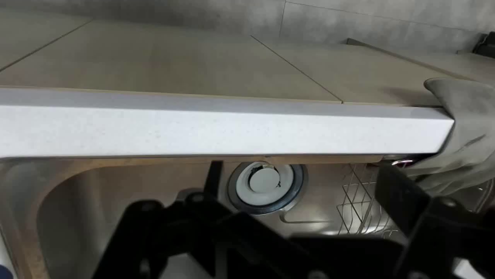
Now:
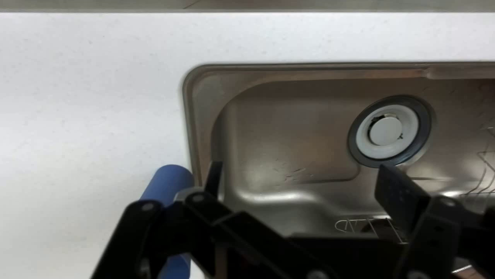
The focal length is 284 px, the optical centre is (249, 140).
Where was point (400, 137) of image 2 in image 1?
[279, 185]
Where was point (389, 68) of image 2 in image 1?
[229, 157]
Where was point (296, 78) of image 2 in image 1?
[132, 164]
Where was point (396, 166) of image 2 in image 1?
[276, 211]
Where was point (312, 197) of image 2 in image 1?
hidden
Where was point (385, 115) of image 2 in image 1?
[263, 166]
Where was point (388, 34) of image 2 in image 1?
[219, 131]
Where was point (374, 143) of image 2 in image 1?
[254, 191]
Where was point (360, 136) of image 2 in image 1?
[241, 185]
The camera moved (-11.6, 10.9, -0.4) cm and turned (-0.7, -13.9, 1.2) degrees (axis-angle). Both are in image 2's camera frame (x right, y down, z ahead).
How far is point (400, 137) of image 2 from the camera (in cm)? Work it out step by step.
In image 1: (279, 185)
Lens distortion: small
With the camera's turn undone = (279, 185) rotated by (0.7, 13.9, -1.2) degrees = (353, 183)
Parallax in x = 353 - 400 = -47 px
Pixels from centre = 353 - 249 = 104 px
Depth = (focal length * move right - pixels from centre * move ahead) / parallax = (284 * (-11.6) - 104 * (-0.4)) / (-47) = (-3294.4 - (-41.6)) / (-47) = -3252.8 / (-47) = 69.2 cm
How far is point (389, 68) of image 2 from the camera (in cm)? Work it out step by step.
In image 1: (229, 157)
Lens distortion: small
With the camera's turn undone = (229, 157) rotated by (0.7, 13.9, -1.2) degrees = (299, 153)
Parallax in x = 299 - 389 = -90 px
Pixels from centre = 299 - 249 = 50 px
Depth = (focal length * move right - pixels from centre * move ahead) / parallax = (284 * (-11.6) - 50 * (-0.4)) / (-90) = (-3294.4 - (-20)) / (-90) = -3274.4 / (-90) = 36.4 cm
